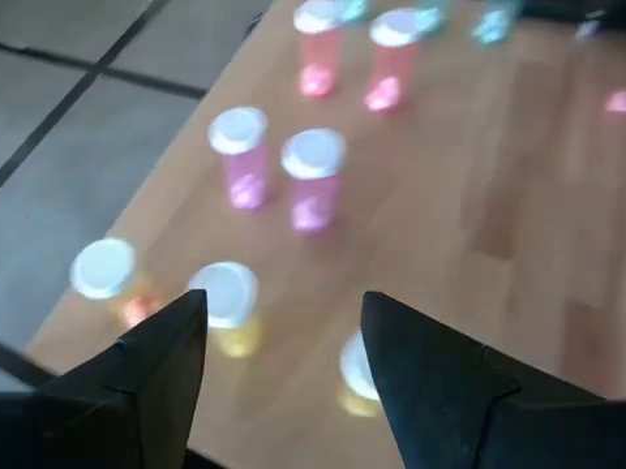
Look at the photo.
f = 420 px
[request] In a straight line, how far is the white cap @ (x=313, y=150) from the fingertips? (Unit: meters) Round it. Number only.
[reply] 0.11
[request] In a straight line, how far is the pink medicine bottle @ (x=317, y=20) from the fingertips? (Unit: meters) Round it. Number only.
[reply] 0.22
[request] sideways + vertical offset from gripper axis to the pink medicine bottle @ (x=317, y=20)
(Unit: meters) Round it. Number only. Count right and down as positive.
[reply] [0.03, -0.09]
